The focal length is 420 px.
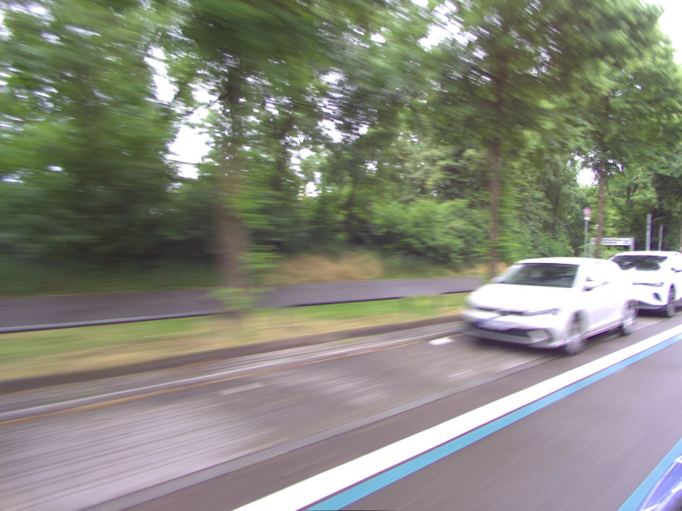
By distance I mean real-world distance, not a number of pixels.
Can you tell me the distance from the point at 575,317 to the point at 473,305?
151 cm

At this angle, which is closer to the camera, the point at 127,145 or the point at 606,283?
the point at 606,283

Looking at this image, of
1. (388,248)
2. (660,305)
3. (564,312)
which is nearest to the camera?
(564,312)

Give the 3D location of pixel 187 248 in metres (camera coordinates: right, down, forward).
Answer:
(-4.57, -0.20, 12.71)

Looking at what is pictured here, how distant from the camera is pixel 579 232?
74.6 m

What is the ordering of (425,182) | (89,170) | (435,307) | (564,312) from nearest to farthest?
(564,312)
(435,307)
(89,170)
(425,182)

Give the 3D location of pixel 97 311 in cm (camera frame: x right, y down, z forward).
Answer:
(-442, 98, 781)

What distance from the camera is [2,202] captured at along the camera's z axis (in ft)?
40.2

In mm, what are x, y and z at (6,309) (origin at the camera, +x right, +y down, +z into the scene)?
(-5946, 922, 7669)

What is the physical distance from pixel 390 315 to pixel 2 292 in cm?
805

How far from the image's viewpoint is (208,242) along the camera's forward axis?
14.8 metres

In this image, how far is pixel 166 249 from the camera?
13746mm

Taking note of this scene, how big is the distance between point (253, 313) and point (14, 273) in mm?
5887

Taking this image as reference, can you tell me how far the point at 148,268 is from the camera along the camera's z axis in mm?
11491

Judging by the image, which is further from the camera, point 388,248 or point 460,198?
point 460,198

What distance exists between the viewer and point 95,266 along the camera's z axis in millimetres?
11570

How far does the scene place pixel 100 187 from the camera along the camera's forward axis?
40.3 ft

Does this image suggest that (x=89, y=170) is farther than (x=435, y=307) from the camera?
Yes

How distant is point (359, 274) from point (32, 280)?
31.4 feet

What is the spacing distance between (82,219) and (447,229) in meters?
14.6

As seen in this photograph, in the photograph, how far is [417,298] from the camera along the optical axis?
35.6 ft

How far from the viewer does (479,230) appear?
67.9 ft

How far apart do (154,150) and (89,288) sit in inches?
213
